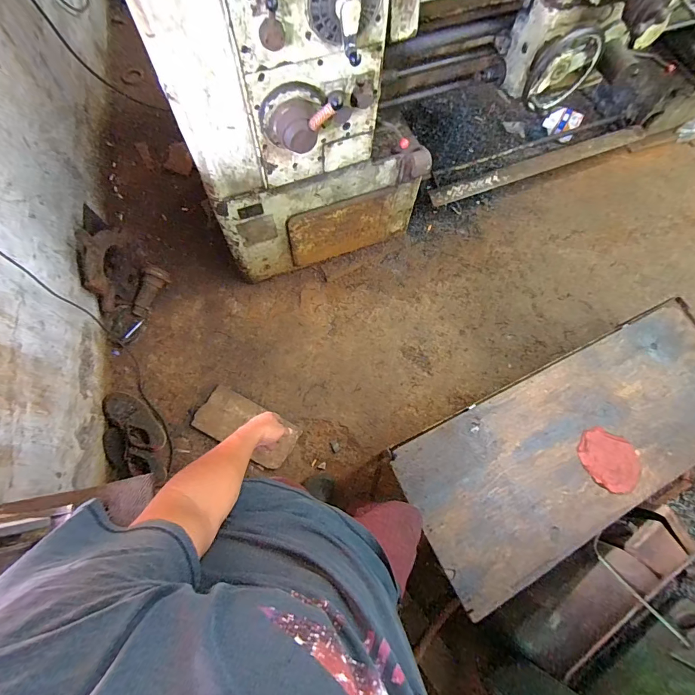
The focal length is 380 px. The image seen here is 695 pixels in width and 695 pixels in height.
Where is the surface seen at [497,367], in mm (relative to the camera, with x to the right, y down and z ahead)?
(633, 85, 1603)

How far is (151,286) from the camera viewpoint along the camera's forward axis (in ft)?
5.40

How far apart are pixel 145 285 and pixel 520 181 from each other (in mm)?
1807

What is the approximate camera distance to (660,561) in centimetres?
102.1

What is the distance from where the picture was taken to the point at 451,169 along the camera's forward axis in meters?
1.78

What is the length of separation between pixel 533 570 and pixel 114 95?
105.57 inches

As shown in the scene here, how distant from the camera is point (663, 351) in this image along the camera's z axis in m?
1.32

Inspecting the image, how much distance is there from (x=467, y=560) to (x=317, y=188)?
47.81 inches

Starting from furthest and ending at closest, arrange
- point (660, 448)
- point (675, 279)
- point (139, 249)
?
point (675, 279) > point (139, 249) > point (660, 448)

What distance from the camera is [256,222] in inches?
51.94

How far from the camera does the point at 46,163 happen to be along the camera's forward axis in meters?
1.39

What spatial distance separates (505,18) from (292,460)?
5.250 feet

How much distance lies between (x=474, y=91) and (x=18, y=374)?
2230 millimetres

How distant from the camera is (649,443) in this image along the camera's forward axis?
3.897ft

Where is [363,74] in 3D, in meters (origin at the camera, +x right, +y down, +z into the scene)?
(0.042, -0.694, 0.962)

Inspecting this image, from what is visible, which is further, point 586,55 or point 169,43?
point 586,55

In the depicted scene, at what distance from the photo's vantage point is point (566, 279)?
175.7 cm

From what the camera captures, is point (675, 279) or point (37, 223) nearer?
point (37, 223)

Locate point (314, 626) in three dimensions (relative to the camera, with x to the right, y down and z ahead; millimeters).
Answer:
(-25, 213, 289)

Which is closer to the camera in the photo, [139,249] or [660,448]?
[660,448]

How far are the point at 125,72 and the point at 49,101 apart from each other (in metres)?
0.79

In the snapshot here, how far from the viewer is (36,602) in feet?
0.75

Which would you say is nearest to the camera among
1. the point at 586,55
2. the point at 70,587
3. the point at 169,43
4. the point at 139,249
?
the point at 70,587
